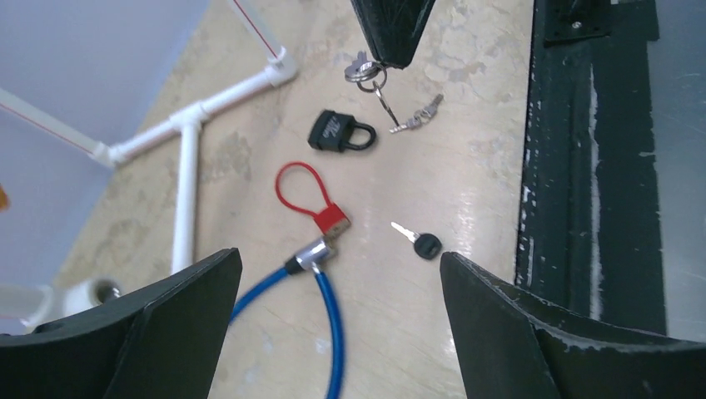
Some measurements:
The distance between the lens and the surface at column 259, row 260 is 45.4cm.
Weighing the surface at column 82, row 49 against the surface at column 290, row 347 for camera distance, the nearer is the surface at column 290, row 347.
From the viewpoint of this photo, the surface at column 589, row 231 is 32.7cm away.
The surface at column 168, row 219 is at a depth of 55.3cm.
The surface at column 307, row 99 appears at a camera distance of 55.7cm.
Relative to the camera, the surface at column 284, row 60 sits at a depth of 55.8cm.
